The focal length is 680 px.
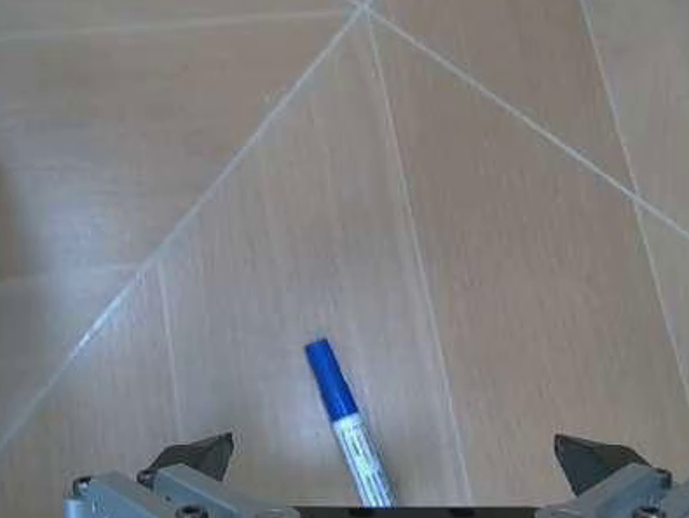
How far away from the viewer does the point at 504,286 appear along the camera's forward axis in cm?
37.8

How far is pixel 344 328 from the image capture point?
360 mm

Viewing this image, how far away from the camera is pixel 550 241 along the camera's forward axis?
1.276 feet

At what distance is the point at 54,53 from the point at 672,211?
36.4 cm

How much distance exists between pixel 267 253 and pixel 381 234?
0.06m

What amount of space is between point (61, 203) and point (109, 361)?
86mm

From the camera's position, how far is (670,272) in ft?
1.29

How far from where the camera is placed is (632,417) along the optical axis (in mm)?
369

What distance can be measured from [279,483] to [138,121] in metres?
0.20

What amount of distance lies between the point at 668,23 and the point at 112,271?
37.4cm

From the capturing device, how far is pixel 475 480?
35.0cm

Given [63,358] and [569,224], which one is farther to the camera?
[569,224]

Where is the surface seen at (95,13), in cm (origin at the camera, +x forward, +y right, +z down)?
(38.5, -13.8, -13.6)

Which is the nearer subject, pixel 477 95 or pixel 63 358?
pixel 63 358

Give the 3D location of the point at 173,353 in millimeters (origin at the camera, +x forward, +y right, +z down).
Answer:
(343, -86, 48)

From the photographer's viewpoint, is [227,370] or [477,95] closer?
[227,370]

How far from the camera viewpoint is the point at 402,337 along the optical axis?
363 millimetres

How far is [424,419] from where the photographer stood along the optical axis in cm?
35.4

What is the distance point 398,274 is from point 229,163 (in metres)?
0.11

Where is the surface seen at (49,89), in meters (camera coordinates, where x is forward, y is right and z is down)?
(0.370, -0.157, -0.090)

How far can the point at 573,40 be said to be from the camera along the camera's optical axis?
1.391 ft
